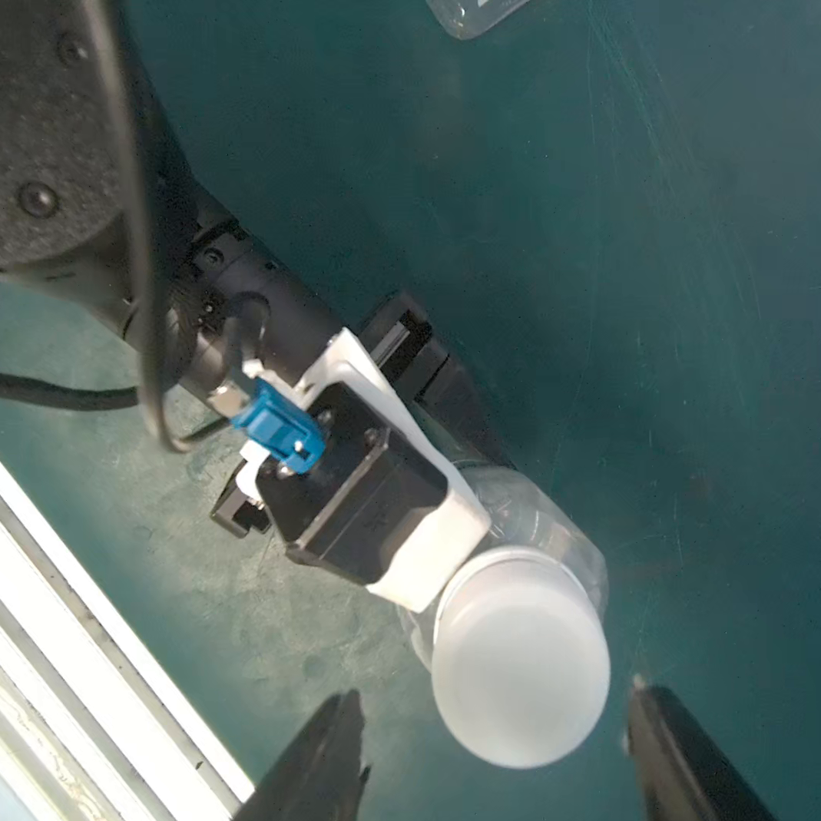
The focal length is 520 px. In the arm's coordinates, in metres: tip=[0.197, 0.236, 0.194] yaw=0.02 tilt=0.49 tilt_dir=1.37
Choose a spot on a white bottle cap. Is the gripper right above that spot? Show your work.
White bottle cap: pixel (519, 662)
Where the gripper would land: (479, 675)
Offset right in the picture ≈ 0.009 m
Offset up in the picture ≈ 0.002 m
Picture right, in the arm's axes = (cos(yaw), sin(yaw)) = (cos(0.02), sin(0.02)) = (1.000, 0.020)
Picture up, in the arm's axes = (-sin(yaw), cos(yaw)) = (-0.020, 1.000)
Move = offset right × picture right + offset up × picture up = 0.009 × (1.000, 0.020) + 0.002 × (-0.020, 1.000) = (0.009, 0.002) m
Target = tip + move = (0.197, 0.236) + (0.009, 0.002) = (0.206, 0.238) m
Length of the move = √(0.009² + 0.002²) = 0.009 m
Lined up (within 0.02 m)? 0.009 < 0.02, so yes
